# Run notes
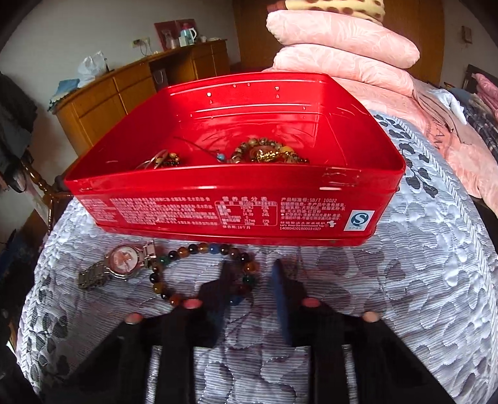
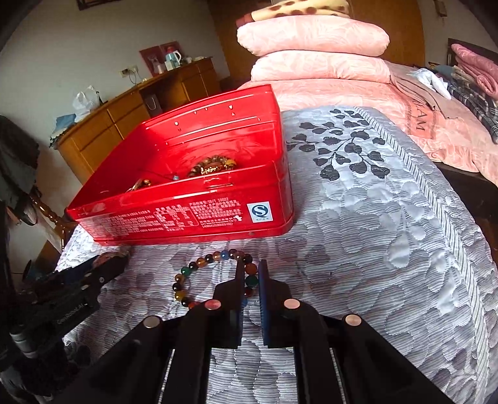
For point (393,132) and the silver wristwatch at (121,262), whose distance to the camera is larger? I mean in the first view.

Point (393,132).

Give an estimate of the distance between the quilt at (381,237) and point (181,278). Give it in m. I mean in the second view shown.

0.162 m.

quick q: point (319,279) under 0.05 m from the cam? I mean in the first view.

Nope.

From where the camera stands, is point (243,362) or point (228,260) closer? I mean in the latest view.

Point (243,362).

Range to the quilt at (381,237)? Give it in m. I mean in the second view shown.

0.129 m.

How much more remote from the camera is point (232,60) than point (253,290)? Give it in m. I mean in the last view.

3.111 m.

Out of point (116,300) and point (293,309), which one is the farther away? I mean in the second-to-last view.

Point (116,300).

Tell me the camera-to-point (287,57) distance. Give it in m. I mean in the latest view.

0.676 m.

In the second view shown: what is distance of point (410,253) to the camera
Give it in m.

0.111 m.

